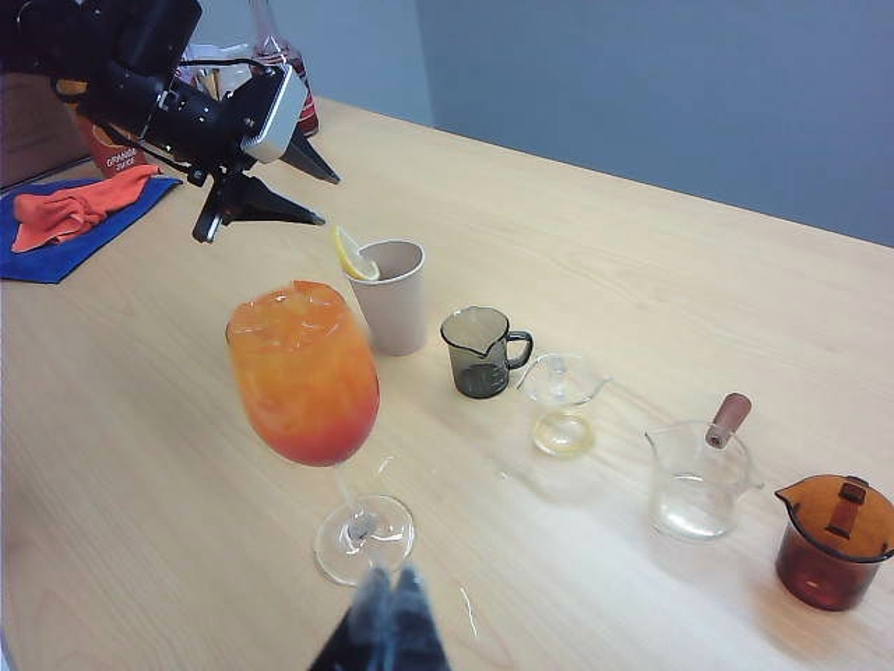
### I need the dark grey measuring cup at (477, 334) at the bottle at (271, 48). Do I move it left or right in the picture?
Left

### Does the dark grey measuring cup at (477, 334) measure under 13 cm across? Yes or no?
Yes

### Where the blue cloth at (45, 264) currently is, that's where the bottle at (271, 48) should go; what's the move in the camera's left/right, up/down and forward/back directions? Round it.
Left 24 cm, down 38 cm, back 21 cm

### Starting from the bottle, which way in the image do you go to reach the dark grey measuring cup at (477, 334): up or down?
Down

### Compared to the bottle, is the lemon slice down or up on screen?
Down

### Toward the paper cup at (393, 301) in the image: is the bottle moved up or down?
Down

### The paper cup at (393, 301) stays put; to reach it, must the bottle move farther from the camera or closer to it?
Closer

